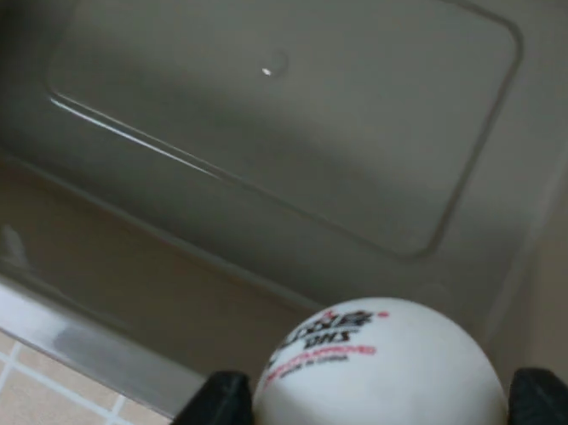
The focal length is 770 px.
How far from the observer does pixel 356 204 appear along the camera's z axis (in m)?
0.29

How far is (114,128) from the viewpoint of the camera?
319mm

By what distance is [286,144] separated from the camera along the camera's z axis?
30.2cm

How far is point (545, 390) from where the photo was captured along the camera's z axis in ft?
0.33

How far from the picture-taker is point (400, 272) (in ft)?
0.94

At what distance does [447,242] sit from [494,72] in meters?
0.07

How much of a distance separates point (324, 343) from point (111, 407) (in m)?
0.22

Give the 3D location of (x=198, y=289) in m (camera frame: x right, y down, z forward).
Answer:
(-0.030, 0.027, 0.276)

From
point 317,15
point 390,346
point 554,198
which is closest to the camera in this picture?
point 390,346

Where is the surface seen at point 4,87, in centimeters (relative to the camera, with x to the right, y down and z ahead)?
(-11.4, -5.1, 33.1)

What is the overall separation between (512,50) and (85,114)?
0.17 metres

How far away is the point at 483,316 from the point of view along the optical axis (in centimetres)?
28.0

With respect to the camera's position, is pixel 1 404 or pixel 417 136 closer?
pixel 417 136

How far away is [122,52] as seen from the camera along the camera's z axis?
32.1 cm

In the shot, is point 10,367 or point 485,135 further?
point 10,367

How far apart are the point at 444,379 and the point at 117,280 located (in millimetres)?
166

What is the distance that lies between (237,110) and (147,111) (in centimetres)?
3.7

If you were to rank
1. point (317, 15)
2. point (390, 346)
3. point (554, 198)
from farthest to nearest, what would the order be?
point (317, 15), point (554, 198), point (390, 346)

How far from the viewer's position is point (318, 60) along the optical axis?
0.989 feet

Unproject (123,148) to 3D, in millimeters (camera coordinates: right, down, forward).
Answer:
(-64, -26, 317)

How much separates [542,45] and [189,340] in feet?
0.55

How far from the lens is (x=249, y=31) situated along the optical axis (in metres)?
0.31
